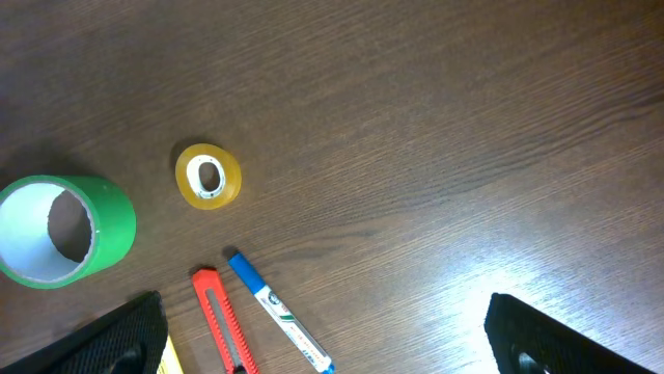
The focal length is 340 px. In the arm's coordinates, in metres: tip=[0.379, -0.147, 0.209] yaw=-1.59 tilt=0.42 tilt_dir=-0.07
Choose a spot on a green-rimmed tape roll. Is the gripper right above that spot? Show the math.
Green-rimmed tape roll: pixel (35, 265)
Going straight down, the gripper lands at: (324, 222)
Error right in the picture ≈ -0.241 m
Error up in the picture ≈ -0.034 m
Picture right, in the arm's axes = (cos(yaw), sin(yaw)) = (cos(-1.59), sin(-1.59)) = (-0.019, -1.000)
Picture up, in the arm's axes = (-sin(yaw), cos(yaw)) = (1.000, -0.019)
Move = error right × picture right + error up × picture up = -0.241 × (-0.019, -1.000) + (-0.034) × (1.000, -0.019) = (-0.029, 0.242) m
New position = tip + move = (0.379, -0.147) + (-0.029, 0.242) = (0.350, 0.095) m
Distance to move = √((-0.029)² + 0.242²) = 0.244 m
Lined up (within 0.02 m)? 0.244 ≥ 0.02, so no
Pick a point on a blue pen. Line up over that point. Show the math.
Blue pen: pixel (288, 323)
Going straight down, the gripper lands at: (324, 222)
Error right in the picture ≈ -0.032 m
Error up in the picture ≈ -0.090 m
Picture right, in the arm's axes = (cos(yaw), sin(yaw)) = (cos(-1.59), sin(-1.59)) = (-0.019, -1.000)
Picture up, in the arm's axes = (-sin(yaw), cos(yaw)) = (1.000, -0.019)
Move = error right × picture right + error up × picture up = -0.032 × (-0.019, -1.000) + (-0.090) × (1.000, -0.019) = (-0.089, 0.034) m
New position = tip + move = (0.379, -0.147) + (-0.089, 0.034) = (0.290, -0.113) m
Distance to move = √((-0.089)² + 0.034²) = 0.095 m
Lined up already (within 0.02 m)? 0.095 ≥ 0.02, so no
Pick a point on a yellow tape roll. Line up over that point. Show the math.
Yellow tape roll: pixel (201, 154)
Going straight down, the gripper lands at: (324, 222)
Error right in the picture ≈ -0.107 m
Error up in the picture ≈ 0.061 m
Picture right, in the arm's axes = (cos(yaw), sin(yaw)) = (cos(-1.59), sin(-1.59)) = (-0.019, -1.000)
Picture up, in the arm's axes = (-sin(yaw), cos(yaw)) = (1.000, -0.019)
Move = error right × picture right + error up × picture up = -0.107 × (-0.019, -1.000) + 0.061 × (1.000, -0.019) = (0.063, 0.106) m
New position = tip + move = (0.379, -0.147) + (0.063, 0.106) = (0.442, -0.041) m
Distance to move = √(0.063² + 0.106²) = 0.123 m
Lined up already (within 0.02 m)? 0.123 ≥ 0.02, so no
